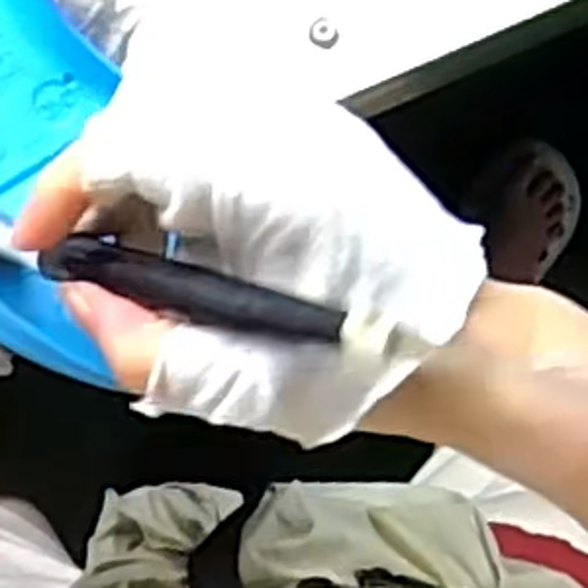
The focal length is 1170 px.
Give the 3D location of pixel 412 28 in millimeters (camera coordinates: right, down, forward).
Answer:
(62, -138, 598)

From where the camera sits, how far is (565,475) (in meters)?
0.315

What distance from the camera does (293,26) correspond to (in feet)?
1.944

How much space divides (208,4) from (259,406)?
0.351 metres

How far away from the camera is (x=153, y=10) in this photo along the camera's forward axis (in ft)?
1.918

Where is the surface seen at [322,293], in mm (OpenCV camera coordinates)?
(7, -1, 278)

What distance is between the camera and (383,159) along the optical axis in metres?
0.327

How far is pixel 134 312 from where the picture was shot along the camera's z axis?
29.6 centimetres

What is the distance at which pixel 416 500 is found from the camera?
1.719 feet

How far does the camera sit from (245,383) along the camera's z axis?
28.6 cm

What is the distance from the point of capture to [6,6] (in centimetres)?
36.1

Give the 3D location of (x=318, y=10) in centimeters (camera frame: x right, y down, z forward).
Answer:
(1.3, -14.8, 59.7)

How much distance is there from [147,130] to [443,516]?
0.909ft

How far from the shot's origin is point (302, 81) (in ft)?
1.914
